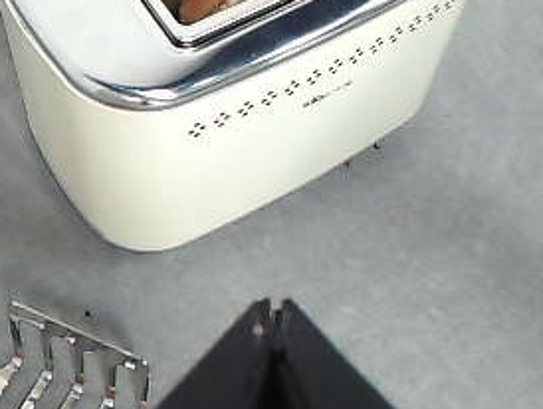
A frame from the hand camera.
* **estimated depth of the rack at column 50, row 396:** 0.504 meters
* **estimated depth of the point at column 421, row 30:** 0.479 meters
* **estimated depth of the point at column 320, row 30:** 0.411 meters
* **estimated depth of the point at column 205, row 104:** 0.404 meters
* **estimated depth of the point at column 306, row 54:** 0.417 meters
